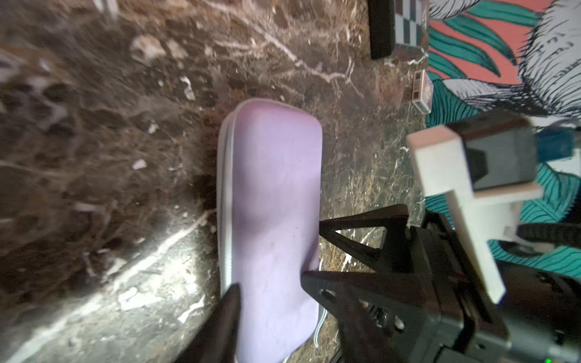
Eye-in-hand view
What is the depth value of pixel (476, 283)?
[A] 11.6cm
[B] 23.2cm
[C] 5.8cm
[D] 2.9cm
A
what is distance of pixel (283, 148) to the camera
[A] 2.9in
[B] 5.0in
B
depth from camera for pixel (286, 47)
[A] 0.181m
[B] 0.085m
A
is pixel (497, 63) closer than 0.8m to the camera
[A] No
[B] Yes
B
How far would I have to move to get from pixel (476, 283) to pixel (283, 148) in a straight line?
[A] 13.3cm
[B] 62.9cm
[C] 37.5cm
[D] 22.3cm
A
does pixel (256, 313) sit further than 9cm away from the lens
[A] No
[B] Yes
B
